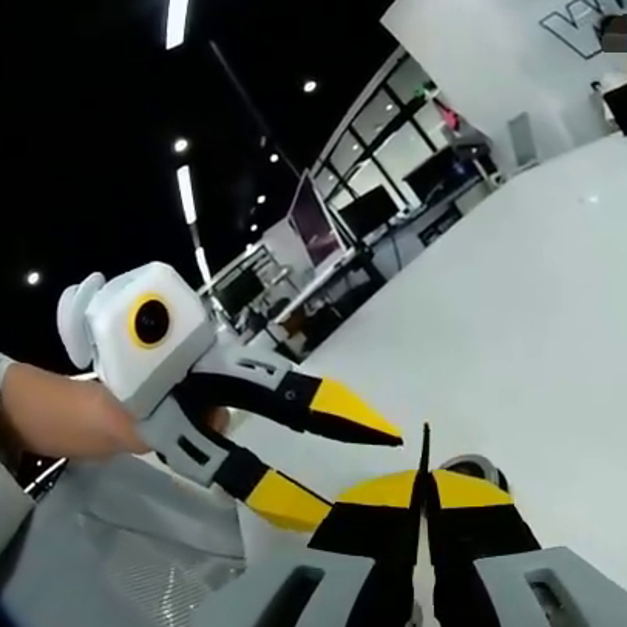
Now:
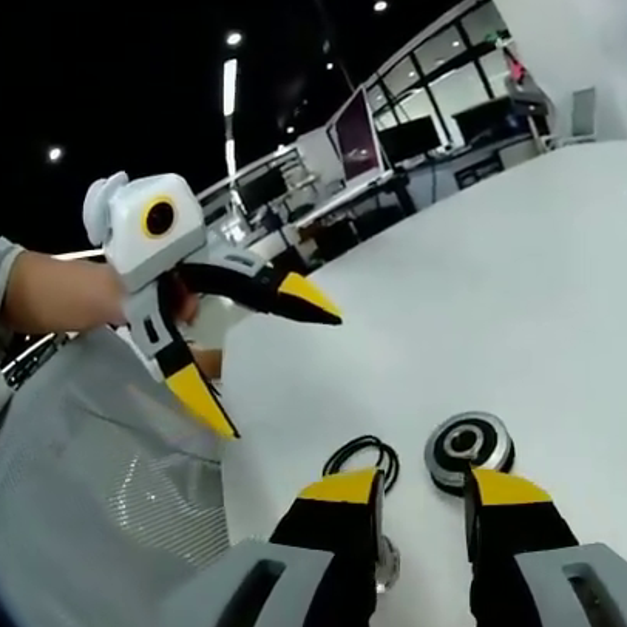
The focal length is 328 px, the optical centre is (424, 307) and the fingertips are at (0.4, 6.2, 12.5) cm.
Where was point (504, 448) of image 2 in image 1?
[492, 481]
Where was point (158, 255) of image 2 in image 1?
[162, 367]
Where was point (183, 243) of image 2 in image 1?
[188, 346]
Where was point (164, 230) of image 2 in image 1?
[161, 336]
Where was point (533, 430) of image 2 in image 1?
[525, 457]
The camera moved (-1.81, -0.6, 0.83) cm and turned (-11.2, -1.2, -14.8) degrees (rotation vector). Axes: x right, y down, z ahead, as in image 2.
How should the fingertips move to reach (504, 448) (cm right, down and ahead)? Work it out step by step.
In image 1: (492, 481)
Lens distortion: too large to triangulate
Depth: about 13.5 cm
Right of the camera: about 3.6 cm
Down from the camera: about 6.4 cm
Offset = (right, down, depth) - fingertips = (3.6, 6.4, 13.5) - (0.4, 6.2, 12.5) = (3.2, 0.2, 1.0) cm
Is that point where the fingertips would close? maybe
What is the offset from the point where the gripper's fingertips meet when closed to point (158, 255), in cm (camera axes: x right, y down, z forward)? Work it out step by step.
In image 1: (162, 367)
Lens distortion: too large to triangulate
Depth: about 16.1 cm
Right of the camera: about -17.5 cm
Down from the camera: about -3.4 cm
Offset = (right, down, depth) - fingertips = (-17.5, -3.4, 16.1) - (0.4, 6.2, 12.5) = (-17.9, -9.6, 3.6) cm
Is that point where the fingertips would close? no
